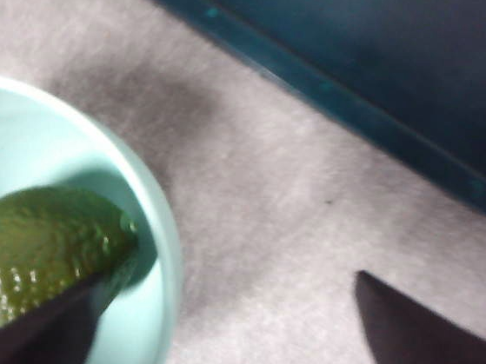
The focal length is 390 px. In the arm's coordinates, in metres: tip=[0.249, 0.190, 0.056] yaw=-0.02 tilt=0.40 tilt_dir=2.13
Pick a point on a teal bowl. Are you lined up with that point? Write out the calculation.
Teal bowl: at (162, 227)
Going straight down, the gripper lands at: (248, 261)
Offset right in the image ~ -0.013 m
Offset up in the image ~ 0.021 m
Image right, in the arm's axes = (cos(yaw), sin(yaw)) = (cos(-0.02), sin(-0.02)) = (1.000, -0.020)
Image up, in the arm's axes = (-sin(yaw), cos(yaw)) = (0.020, 1.000)
Move = offset right * image right + offset up * image up = -0.013 * (1.000, -0.020) + 0.021 * (0.020, 1.000) = (-0.013, 0.021) m
Goal = tip + move = (0.249, 0.190) + (-0.013, 0.021) = (0.236, 0.211) m
Distance to move = sqrt((-0.013)**2 + 0.021**2) = 0.025 m
Lined up (within 0.02 m)? 0.025 >= 0.02, so no
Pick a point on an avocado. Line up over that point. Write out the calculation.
Avocado: at (23, 253)
Going straight down, the gripper lands at: (248, 261)
Offset right in the image ~ -0.053 m
Offset up in the image ~ 0.012 m
Image right, in the arm's axes = (cos(yaw), sin(yaw)) = (cos(-0.02), sin(-0.02)) = (1.000, -0.020)
Image up, in the arm's axes = (-sin(yaw), cos(yaw)) = (0.020, 1.000)
Move = offset right * image right + offset up * image up = -0.053 * (1.000, -0.020) + 0.012 * (0.020, 1.000) = (-0.053, 0.013) m
Goal = tip + move = (0.249, 0.190) + (-0.053, 0.013) = (0.196, 0.203) m
Distance to move = sqrt((-0.053)**2 + 0.013**2) = 0.055 m
Lined up before the move (within 0.02 m)? 0.055 >= 0.02, so no
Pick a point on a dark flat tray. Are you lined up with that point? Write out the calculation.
Dark flat tray: at (361, 35)
Going straight down, the gripper lands at: (248, 261)
Offset right in the image ~ 0.038 m
Offset up in the image ~ 0.084 m
Image right, in the arm's axes = (cos(yaw), sin(yaw)) = (cos(-0.02), sin(-0.02)) = (1.000, -0.020)
Image up, in the arm's axes = (-sin(yaw), cos(yaw)) = (0.020, 1.000)
Move = offset right * image right + offset up * image up = 0.038 * (1.000, -0.020) + 0.084 * (0.020, 1.000) = (0.040, 0.083) m
Goal = tip + move = (0.249, 0.190) + (0.040, 0.083) = (0.289, 0.273) m
Distance to move = sqrt(0.040**2 + 0.083**2) = 0.092 m
Lined up (within 0.02 m)? 0.092 >= 0.02, so no
